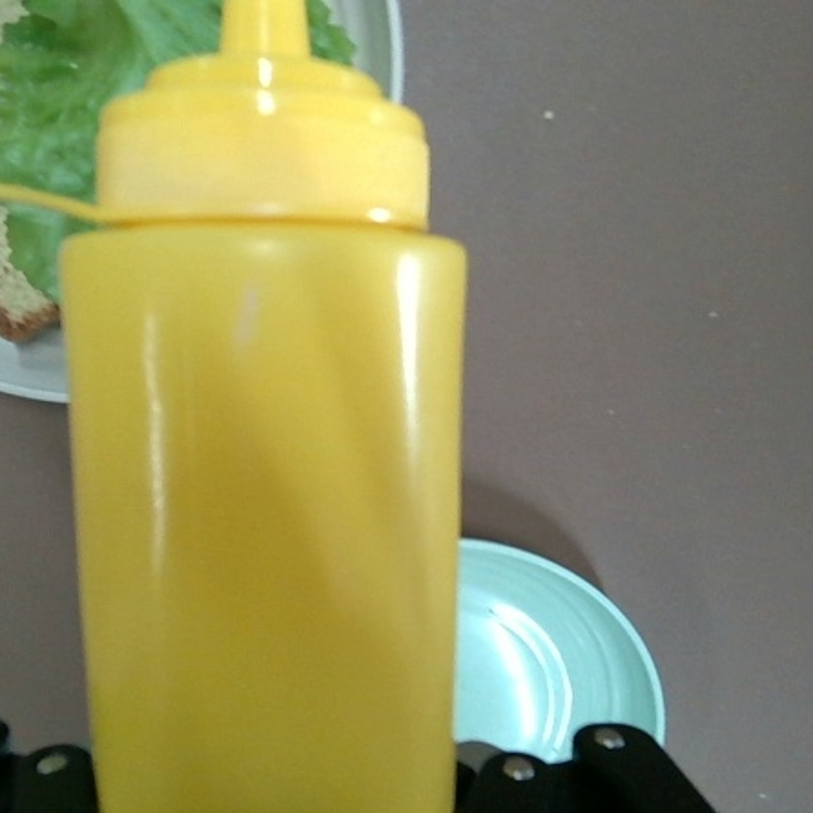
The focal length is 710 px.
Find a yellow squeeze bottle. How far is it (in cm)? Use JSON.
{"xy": [265, 329], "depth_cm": 6.8}
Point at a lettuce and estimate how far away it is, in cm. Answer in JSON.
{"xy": [70, 55], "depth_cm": 19.2}
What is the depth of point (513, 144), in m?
0.242
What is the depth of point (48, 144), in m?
0.193
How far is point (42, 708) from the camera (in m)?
0.299
